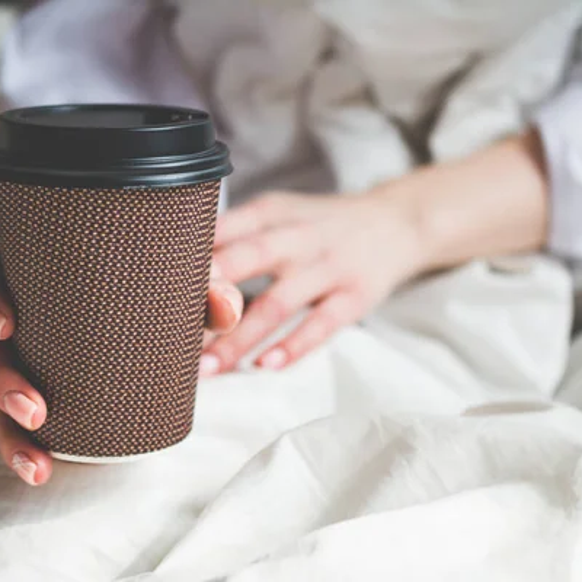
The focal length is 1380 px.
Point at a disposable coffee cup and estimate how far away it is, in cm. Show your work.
Pixel: (106, 265)
Endpoints: (101, 105), (115, 460)
Span in the image = sqrt((115 - 101)^2 + (460 - 105)^2) = 355 px
Real span ≈ 12.9 cm
Depth = focal length * real span / span in the image = 1380 * 12.9 / 355 = 50.1 cm
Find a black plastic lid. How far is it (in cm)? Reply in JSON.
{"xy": [106, 146], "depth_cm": 47.4}
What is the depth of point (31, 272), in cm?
50.0
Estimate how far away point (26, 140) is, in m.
0.478
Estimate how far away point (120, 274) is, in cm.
49.3
